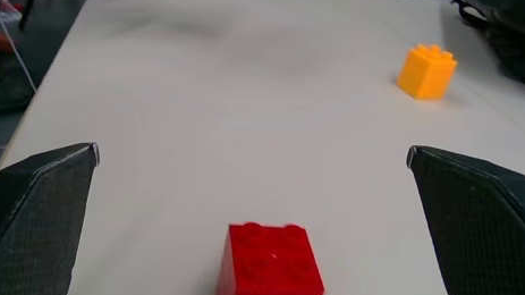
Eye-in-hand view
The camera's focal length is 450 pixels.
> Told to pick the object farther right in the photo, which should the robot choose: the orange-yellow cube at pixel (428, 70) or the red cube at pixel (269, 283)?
the orange-yellow cube
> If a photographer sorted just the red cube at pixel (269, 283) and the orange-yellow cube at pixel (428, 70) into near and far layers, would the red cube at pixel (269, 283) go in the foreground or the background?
the foreground
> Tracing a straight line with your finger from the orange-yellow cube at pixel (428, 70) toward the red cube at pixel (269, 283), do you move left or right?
left
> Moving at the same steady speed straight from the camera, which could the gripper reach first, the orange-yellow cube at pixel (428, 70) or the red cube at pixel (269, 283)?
the red cube
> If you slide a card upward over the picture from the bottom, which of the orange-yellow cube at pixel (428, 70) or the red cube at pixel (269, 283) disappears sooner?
the red cube
